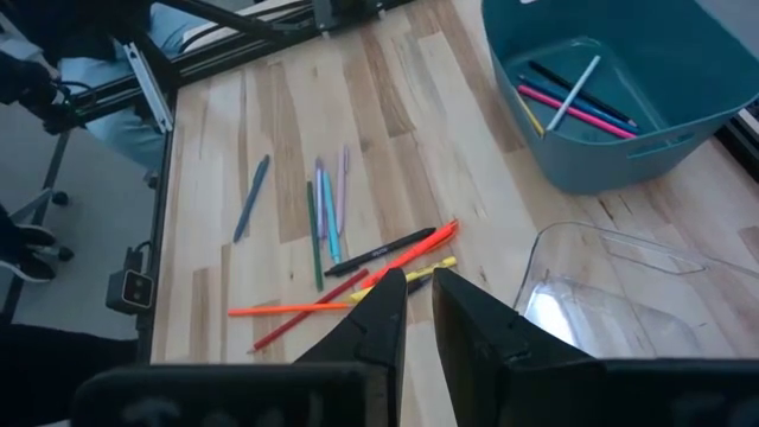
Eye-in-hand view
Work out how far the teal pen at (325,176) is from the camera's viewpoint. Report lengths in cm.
54 centimeters
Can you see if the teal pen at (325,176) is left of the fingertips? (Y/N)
Y
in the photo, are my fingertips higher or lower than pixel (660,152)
lower
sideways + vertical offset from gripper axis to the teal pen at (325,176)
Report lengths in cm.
left: 9 centimeters, down: 8 centimeters
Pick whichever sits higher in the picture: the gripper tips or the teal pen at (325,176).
the teal pen at (325,176)
